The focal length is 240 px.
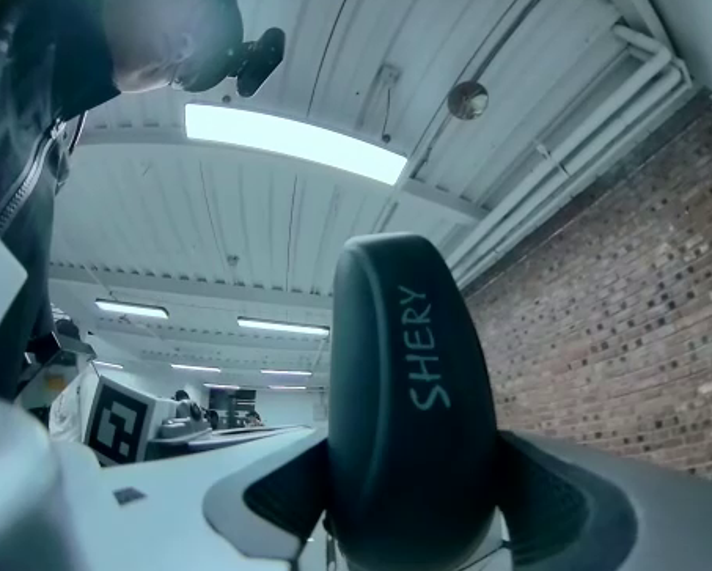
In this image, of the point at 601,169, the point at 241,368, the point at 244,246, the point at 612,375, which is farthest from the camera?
the point at 241,368

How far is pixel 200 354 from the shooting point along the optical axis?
447.1cm

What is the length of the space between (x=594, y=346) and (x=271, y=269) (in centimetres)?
299.7

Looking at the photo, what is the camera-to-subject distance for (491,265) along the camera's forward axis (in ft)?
6.36

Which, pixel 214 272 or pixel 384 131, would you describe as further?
pixel 214 272

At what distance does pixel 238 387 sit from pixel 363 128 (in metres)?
5.33

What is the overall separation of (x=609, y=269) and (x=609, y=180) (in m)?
0.62

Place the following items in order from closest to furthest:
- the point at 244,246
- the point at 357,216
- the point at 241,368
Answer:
the point at 357,216, the point at 244,246, the point at 241,368

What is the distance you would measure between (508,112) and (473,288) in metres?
1.54

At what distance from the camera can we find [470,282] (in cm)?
219.3

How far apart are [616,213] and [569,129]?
67.8cm

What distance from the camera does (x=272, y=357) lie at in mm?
4498

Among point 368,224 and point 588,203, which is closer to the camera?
point 588,203

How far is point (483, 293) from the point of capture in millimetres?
1990

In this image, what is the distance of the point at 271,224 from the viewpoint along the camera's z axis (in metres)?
2.14

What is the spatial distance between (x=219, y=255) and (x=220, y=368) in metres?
3.01

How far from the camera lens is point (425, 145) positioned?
4.758 ft

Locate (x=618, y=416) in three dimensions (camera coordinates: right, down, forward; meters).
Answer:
(1.393, 0.693, 0.665)

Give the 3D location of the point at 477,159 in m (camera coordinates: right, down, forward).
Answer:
(0.822, -0.940, 1.483)

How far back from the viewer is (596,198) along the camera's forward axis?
40.43 inches

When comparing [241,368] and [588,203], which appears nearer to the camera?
[588,203]

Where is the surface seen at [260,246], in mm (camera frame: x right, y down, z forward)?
(-952, -393, 2380)

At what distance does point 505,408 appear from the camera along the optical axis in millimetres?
1477
